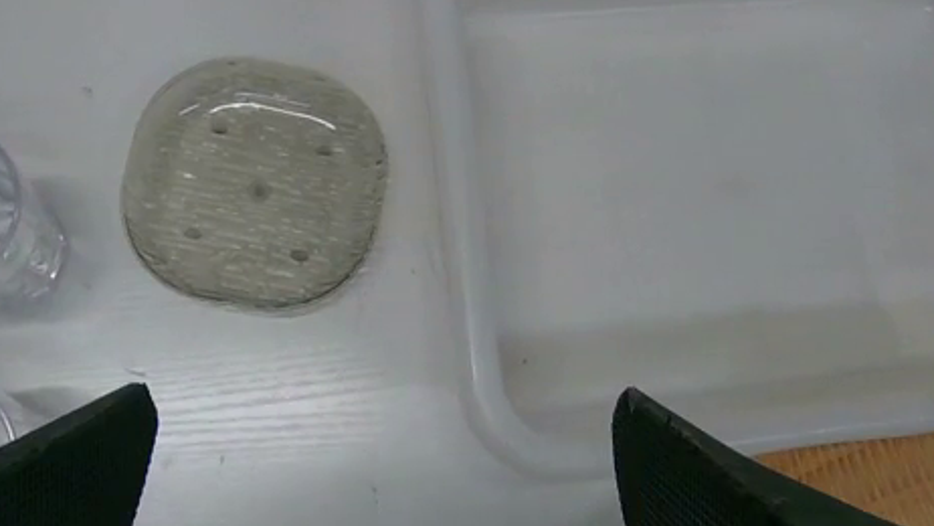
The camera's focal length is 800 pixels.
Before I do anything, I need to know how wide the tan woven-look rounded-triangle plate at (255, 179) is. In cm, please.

14.7 cm

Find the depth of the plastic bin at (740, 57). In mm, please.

494 mm

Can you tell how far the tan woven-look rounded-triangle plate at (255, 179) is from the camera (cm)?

46.0 cm

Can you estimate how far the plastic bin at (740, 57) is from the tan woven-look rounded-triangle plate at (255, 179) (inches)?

12.2 in

